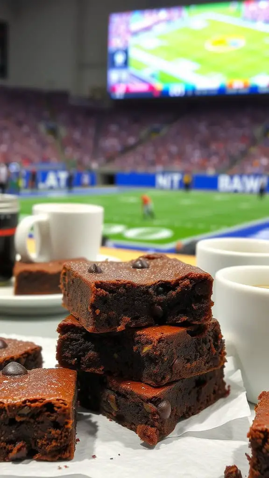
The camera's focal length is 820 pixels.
Give the depth of the chocolate brownie at pixel (142, 351) relative to the camera. Measure in millimetres. Format: JSON Answer: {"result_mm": 372}
checking depth order, the stack of brownies or point (48, 247) nearer the camera? Format: JSON Answer: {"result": "stack of brownies"}
Taking point (220, 388) as the reference, how far behind it is point (1, 231) in depth in millimetres? Format: JSON Answer: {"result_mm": 137}
In three-dimensional space, how far apart are the stack of brownies at pixel (141, 341) and the chocolate brownie at pixel (142, 351) in millimetres? Format: JSON Answer: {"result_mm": 5}
Tell me the distance from the viewpoint to point (230, 331). Measure in millimetres. Format: JSON Answer: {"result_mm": 410}
